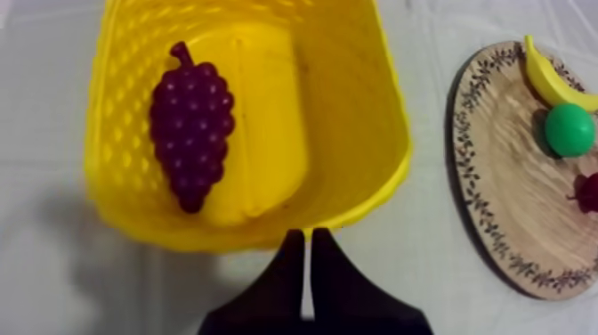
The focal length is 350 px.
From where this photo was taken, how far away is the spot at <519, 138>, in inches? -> Approximately 13.3 inches.
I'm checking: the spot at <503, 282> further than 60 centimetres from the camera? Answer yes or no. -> No
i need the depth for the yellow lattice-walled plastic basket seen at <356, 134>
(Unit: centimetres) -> 25.3 centimetres, roughly.
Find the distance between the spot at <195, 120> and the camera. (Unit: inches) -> I'd estimate 9.7 inches.
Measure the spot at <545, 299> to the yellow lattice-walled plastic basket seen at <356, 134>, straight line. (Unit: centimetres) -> That's roughly 28.7 centimetres.
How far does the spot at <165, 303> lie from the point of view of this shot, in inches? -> It's roughly 10.1 inches from the lens.
